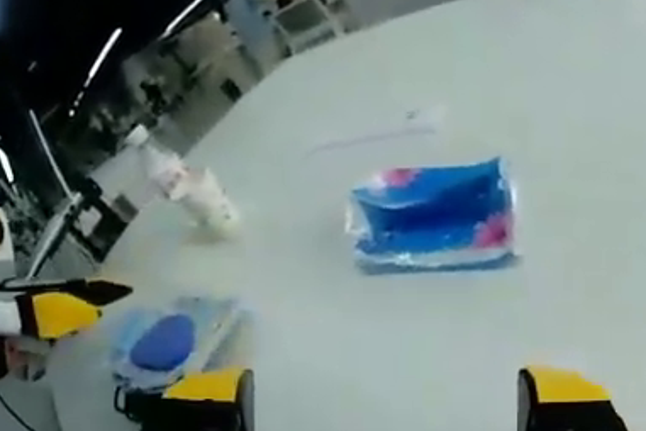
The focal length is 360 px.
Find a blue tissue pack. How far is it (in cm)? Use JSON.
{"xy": [438, 218], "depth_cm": 27.8}
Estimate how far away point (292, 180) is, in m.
0.459
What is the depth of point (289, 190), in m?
0.443
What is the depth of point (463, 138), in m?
0.357
